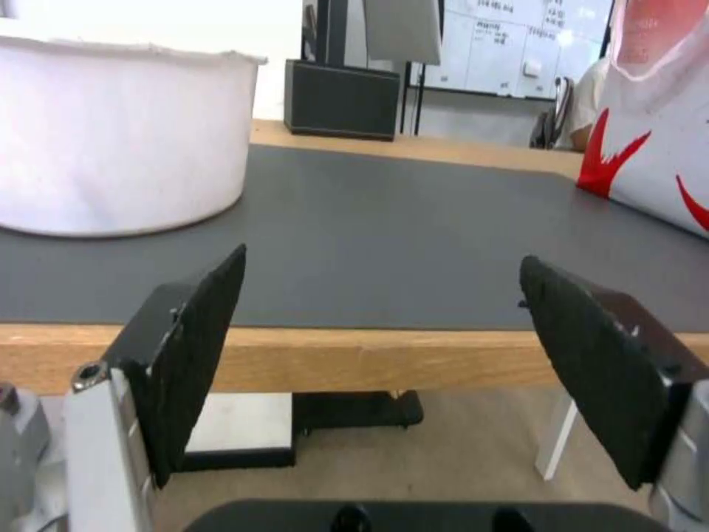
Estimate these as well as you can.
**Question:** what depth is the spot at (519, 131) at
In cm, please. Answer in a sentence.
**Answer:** In camera coordinates, the spot at (519, 131) has a depth of 314.8 centimetres.

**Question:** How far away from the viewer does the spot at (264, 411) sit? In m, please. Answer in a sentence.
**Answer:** The spot at (264, 411) lies at roughly 1.016 metres from the camera.

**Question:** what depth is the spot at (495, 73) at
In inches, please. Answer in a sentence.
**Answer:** Looking through the camera, the spot at (495, 73) is about 111.3 inches away.

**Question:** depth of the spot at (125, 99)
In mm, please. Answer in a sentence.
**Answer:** The depth of the spot at (125, 99) is 215 millimetres.

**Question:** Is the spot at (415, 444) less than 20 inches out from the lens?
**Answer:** no

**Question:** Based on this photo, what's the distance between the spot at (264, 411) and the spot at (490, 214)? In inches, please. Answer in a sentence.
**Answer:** Between the spot at (264, 411) and the spot at (490, 214), the distance is 32.2 inches.

